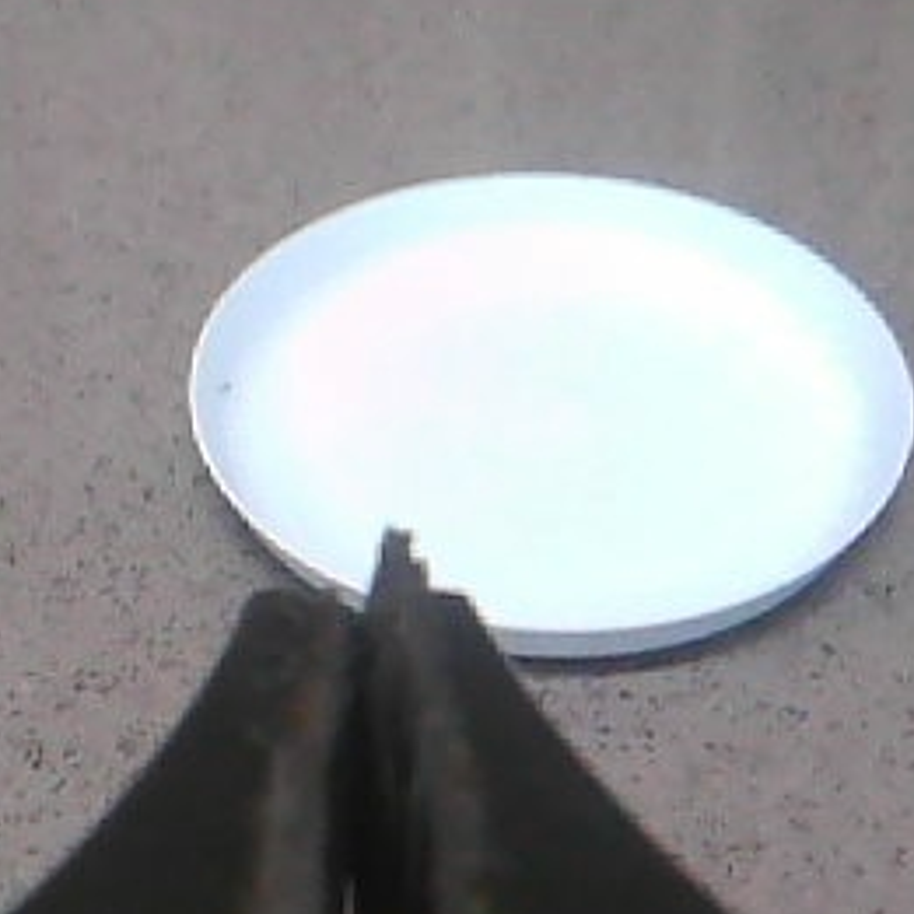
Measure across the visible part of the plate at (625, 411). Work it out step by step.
Physical size ≈ 18.0 cm
Edge pixels: (194, 416), (912, 416)
Apparent size = 912 - 194 = 718 px
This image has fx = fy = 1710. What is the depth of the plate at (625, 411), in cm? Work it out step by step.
Distance = focal length · physical size / apparent size = 1710 · 18.0 / 718 = 42.9 cm
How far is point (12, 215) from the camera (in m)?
0.547
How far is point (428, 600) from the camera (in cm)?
11.8
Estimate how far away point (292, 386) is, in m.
0.471
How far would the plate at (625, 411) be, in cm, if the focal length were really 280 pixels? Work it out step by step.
Distance = focal length · physical size / apparent size = 280 · 18.0 / 718 = 7.0 cm
